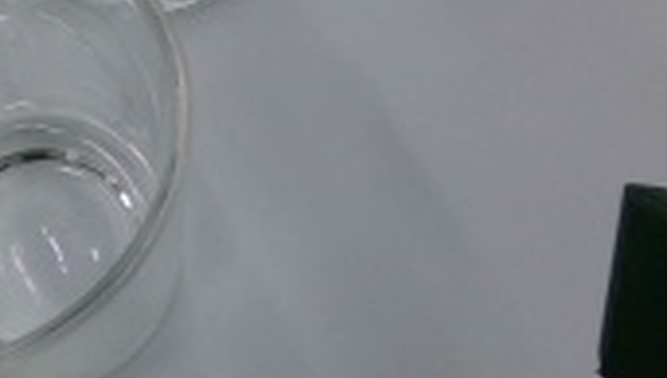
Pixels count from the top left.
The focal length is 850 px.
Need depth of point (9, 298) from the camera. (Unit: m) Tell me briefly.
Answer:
Point (9, 298) is at a depth of 0.19 meters.
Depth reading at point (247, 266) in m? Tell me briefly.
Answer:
The distance from the camera to point (247, 266) is 0.20 meters.
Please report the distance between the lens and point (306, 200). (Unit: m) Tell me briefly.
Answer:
In this image, the depth of point (306, 200) is roughly 0.20 meters.
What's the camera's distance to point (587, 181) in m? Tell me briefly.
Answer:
The camera is separated from point (587, 181) by 0.21 meters.
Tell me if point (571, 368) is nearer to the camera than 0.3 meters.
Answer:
yes
